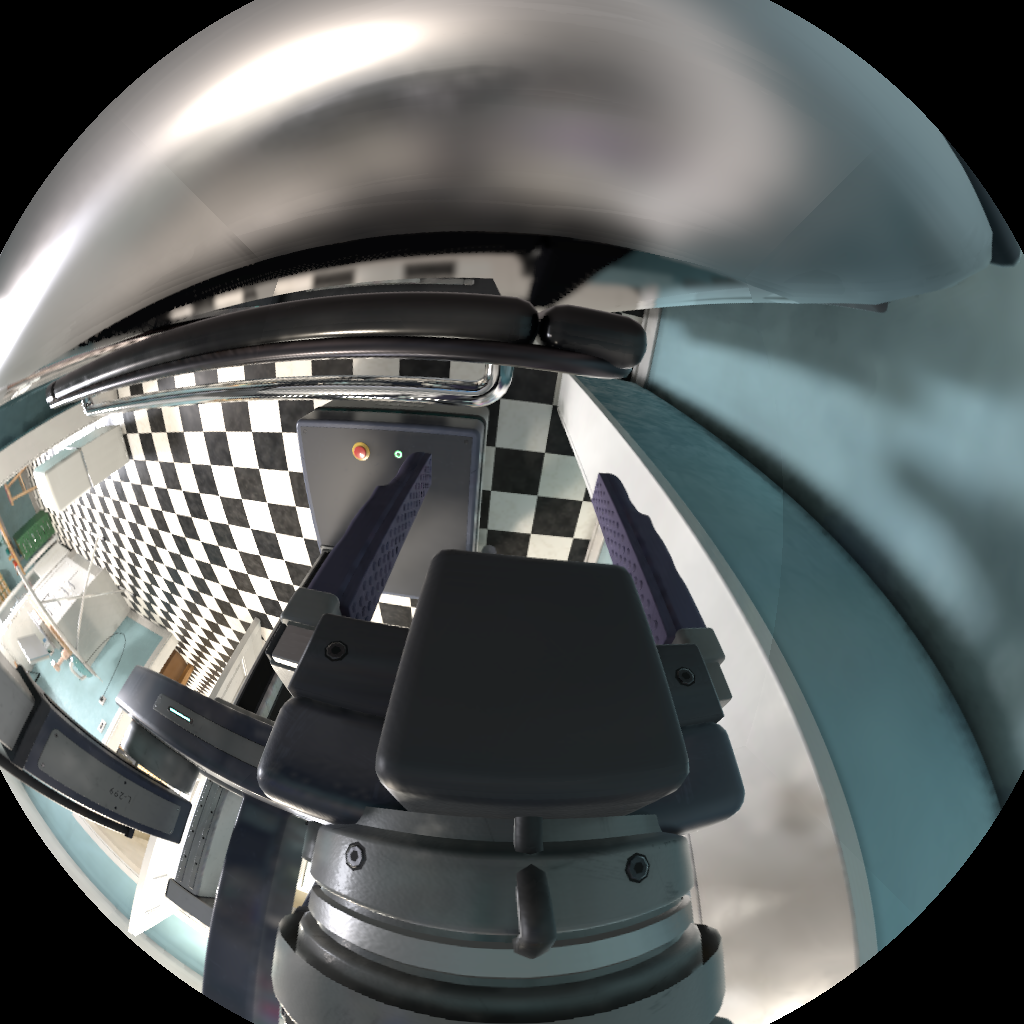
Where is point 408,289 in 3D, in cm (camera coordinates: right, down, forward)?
(-16.4, -35.4, 45.4)

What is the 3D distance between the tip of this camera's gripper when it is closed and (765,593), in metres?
0.180

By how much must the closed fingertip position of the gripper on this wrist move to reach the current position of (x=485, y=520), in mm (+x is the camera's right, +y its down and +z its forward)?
(-92, 46, 1012)

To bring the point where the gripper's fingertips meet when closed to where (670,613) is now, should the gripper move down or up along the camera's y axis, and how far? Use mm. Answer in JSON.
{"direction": "down", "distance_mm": 45}

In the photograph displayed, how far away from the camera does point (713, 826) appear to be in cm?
11.5

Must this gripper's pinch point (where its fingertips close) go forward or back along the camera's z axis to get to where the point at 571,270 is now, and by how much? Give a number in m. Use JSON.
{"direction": "back", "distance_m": 0.049}

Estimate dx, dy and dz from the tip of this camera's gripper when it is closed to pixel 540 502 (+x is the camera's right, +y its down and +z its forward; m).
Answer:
(0.093, -0.014, 0.971)

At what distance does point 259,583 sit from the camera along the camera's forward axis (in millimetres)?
1412

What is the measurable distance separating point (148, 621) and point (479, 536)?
357.1 centimetres

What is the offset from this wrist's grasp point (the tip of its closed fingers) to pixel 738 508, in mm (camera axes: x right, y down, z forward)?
(217, 14, 115)

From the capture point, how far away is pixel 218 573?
4.606ft

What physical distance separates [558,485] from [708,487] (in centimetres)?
79.3

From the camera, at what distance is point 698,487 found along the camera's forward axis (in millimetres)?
310

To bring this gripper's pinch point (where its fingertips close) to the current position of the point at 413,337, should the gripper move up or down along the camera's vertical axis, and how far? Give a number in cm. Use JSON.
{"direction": "up", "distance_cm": 5.0}

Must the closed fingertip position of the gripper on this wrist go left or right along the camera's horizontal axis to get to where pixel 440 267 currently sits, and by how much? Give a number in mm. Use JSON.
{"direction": "left", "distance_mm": 33}

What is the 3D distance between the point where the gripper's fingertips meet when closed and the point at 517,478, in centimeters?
93.1

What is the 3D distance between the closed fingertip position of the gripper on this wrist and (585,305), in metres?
0.200

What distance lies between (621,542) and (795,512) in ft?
1.083

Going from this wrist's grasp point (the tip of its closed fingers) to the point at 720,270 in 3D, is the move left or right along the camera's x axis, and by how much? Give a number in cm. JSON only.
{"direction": "right", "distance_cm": 6.1}

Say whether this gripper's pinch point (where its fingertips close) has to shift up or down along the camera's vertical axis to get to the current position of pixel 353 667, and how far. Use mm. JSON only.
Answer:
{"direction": "down", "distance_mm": 44}
